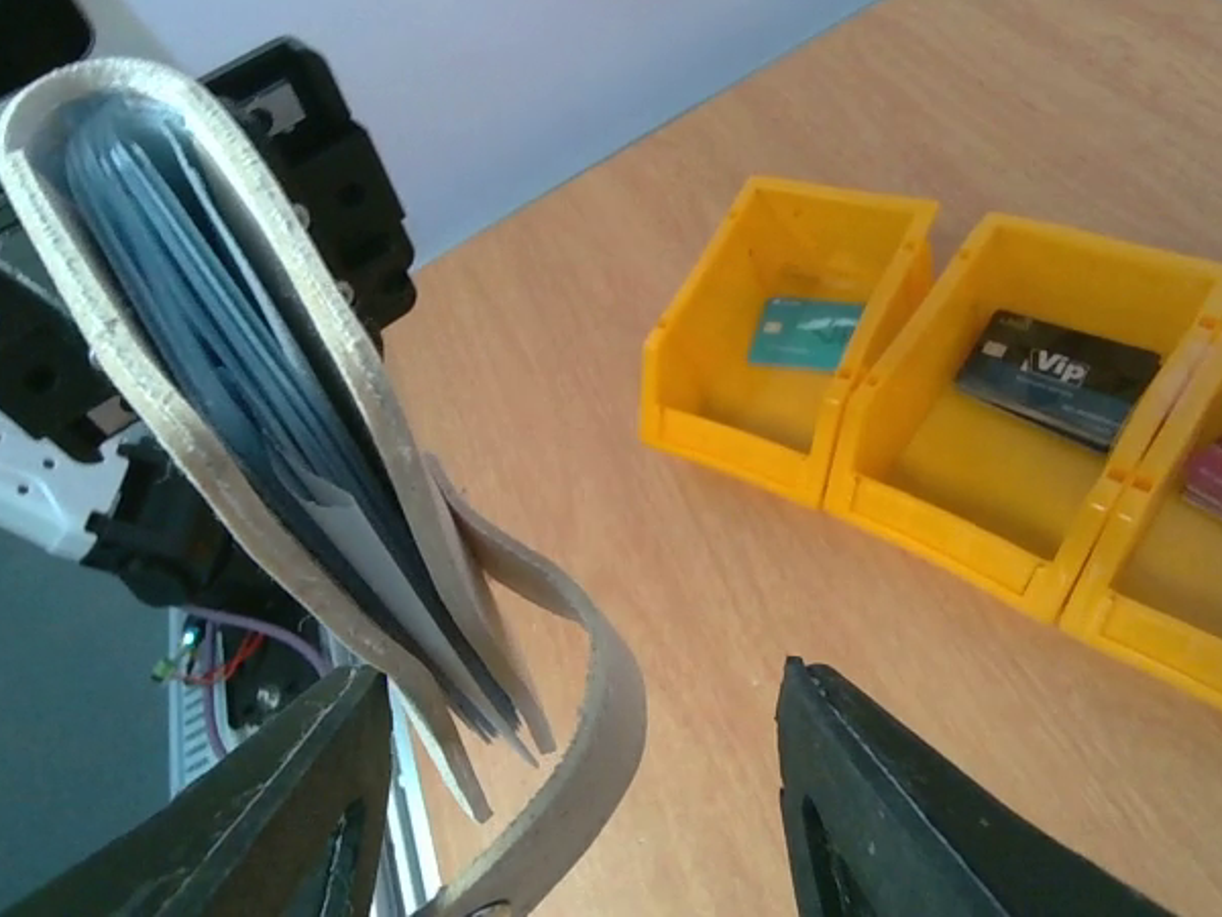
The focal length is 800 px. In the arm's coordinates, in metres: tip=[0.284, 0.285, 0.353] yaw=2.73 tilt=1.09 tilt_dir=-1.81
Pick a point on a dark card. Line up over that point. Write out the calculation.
Dark card: pixel (1060, 375)
Where the gripper would land: (584, 706)
Error right in the picture: about 0.164 m
Error up in the picture: about 0.243 m
Picture right, in the arm's axes = (cos(yaw), sin(yaw)) = (cos(2.73), sin(2.73)) = (-0.916, 0.400)
Picture up, in the arm's axes = (-sin(yaw), cos(yaw)) = (-0.400, -0.916)
Move = error right * picture right + error up * picture up = 0.164 * (-0.916, 0.400) + 0.243 * (-0.400, -0.916) = (-0.247, -0.157) m
New position = tip + move = (0.284, 0.285) + (-0.247, -0.157) = (0.037, 0.128) m
Distance to move = sqrt((-0.247)^2 + (-0.157)^2) = 0.293 m
Lined up already (within 0.02 m)? 0.293 >= 0.02, so no
